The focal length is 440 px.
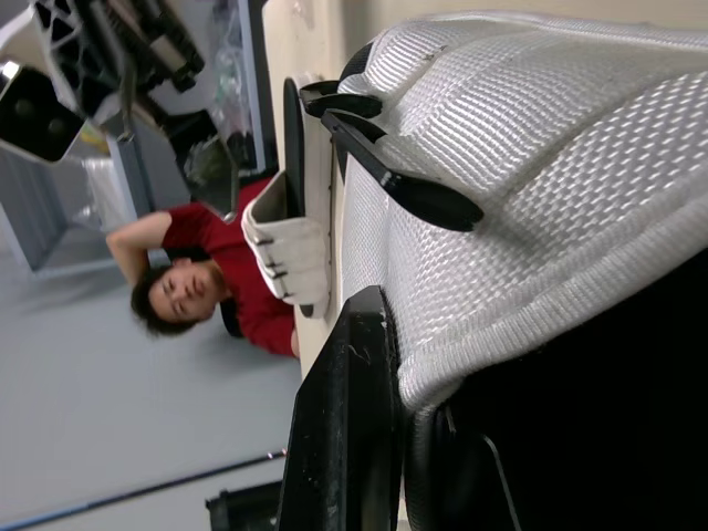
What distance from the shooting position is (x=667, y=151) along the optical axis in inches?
2.13

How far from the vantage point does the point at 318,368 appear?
6.4 cm

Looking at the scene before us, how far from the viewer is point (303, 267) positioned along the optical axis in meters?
0.418

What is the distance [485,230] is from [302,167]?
0.317m

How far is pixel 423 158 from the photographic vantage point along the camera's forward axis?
0.073 meters

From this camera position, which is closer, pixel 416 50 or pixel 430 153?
pixel 430 153

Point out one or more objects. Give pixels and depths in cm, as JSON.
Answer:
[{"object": "table", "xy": [304, 43], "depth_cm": 40.1}, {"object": "sandal", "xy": [530, 143], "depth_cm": 6.2}]

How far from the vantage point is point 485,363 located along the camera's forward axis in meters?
0.056

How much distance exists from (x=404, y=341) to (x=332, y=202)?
32.6 cm

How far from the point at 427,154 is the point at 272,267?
13.78 inches

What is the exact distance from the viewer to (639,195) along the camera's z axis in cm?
5.4

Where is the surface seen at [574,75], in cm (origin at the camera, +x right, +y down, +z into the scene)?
(3.3, -2.8, 6.4)

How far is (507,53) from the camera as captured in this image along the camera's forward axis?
0.262ft

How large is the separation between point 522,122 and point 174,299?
1115 mm

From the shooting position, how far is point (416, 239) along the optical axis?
0.072m

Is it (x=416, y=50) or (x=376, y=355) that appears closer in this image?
(x=376, y=355)

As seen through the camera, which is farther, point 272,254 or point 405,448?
point 272,254

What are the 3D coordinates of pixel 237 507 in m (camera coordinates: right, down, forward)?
(-0.174, 0.355, 0.626)
